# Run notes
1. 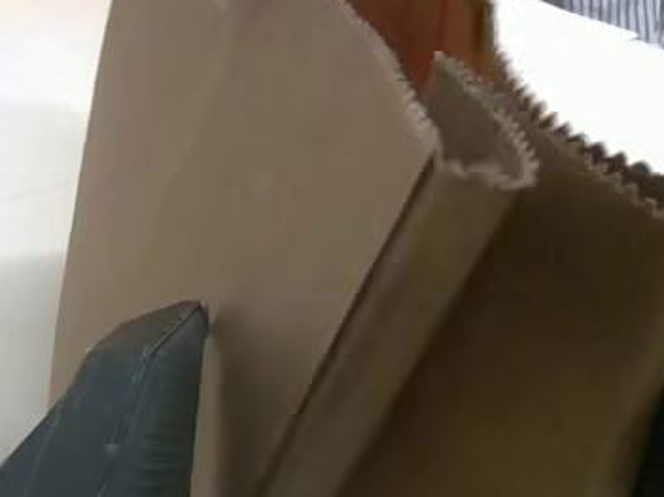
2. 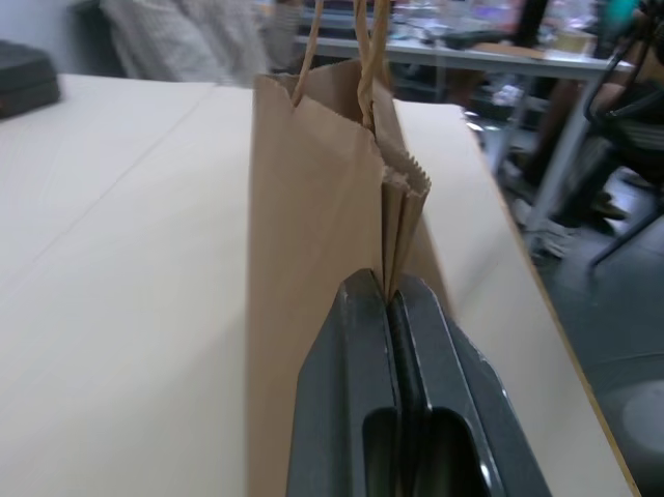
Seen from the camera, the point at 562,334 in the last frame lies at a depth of 0.31 m.
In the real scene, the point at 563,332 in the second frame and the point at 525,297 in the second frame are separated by 0.04 m, point to point.
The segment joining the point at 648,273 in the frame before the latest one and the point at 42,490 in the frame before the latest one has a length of 0.06 m.
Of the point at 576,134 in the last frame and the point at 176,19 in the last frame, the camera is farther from the point at 576,134 in the last frame.
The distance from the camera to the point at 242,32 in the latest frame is 0.94 m.
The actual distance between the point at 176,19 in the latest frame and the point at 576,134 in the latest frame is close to 1.06 m.
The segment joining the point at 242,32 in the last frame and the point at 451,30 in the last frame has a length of 0.57 m.
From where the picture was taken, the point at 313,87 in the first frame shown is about 0.09 m away.
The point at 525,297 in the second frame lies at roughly 0.35 m from the camera.
